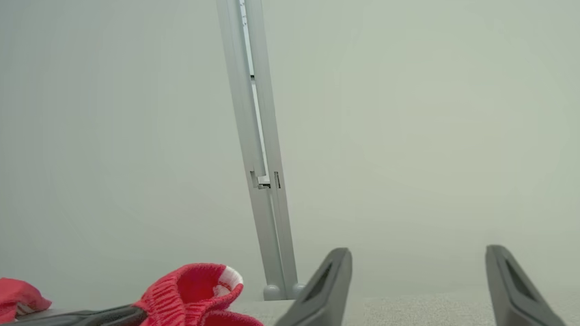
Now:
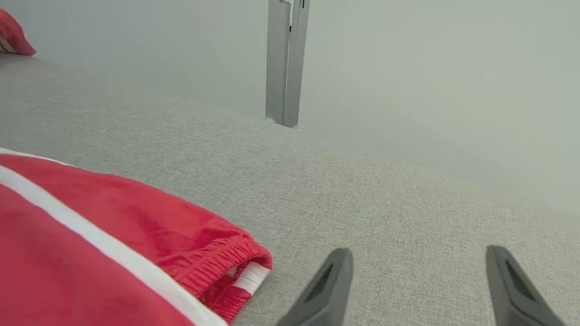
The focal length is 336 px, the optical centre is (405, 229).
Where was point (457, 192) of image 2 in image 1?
[466, 313]
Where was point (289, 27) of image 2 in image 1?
[271, 206]
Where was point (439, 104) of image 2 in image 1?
[419, 224]
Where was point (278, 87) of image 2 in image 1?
[273, 257]
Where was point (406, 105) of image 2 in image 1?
[390, 235]
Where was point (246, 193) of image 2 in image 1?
out of view
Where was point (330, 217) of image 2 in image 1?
out of view
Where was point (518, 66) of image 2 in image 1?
[474, 173]
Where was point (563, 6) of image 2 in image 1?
[491, 118]
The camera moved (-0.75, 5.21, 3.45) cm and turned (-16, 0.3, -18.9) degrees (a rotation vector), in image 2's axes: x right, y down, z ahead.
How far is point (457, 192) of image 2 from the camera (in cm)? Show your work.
Match in image 1: (466, 313)
Lens distortion: small
Corrected for the turn = (466, 313) rotated by (16, -0.3, 18.9) degrees = (448, 233)
Shift in y = 233 - 192 = 41 px
Pixels from centre = 233 - 229 = 4 px
Depth = (focal length * move down - pixels from centre * move ahead) / shift = (336 * 5.21 - 4 * 3.45) / 41 = (1750.56 - 13.8) / 41 = 1736.76 / 41 = 42.4 cm
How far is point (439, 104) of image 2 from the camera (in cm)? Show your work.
Match in image 1: (419, 224)
Lens distortion: small
Corrected for the turn = (419, 224) rotated by (16, -0.3, 18.9) degrees = (435, 134)
Shift in y = 134 - 104 = 30 px
Pixels from centre = 134 - 229 = -95 px
Depth = (focal length * move down - pixels from centre * move ahead) / shift = (336 * 5.21 - (-95) * 3.45) / 30 = (1750.56 - (-327.75)) / 30 = 2078.31 / 30 = 69.3 cm
